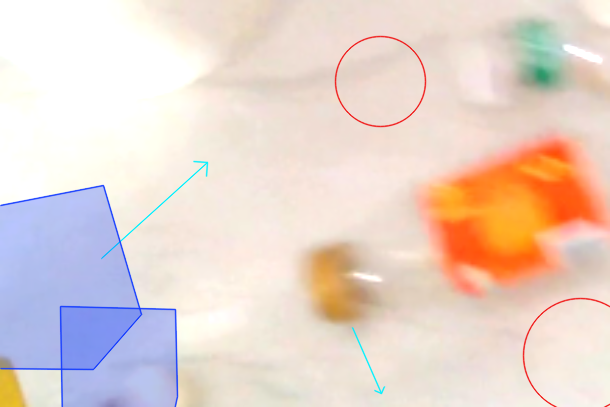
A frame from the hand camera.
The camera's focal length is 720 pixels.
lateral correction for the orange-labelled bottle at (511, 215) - Right
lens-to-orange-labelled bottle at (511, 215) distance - 0.333 m
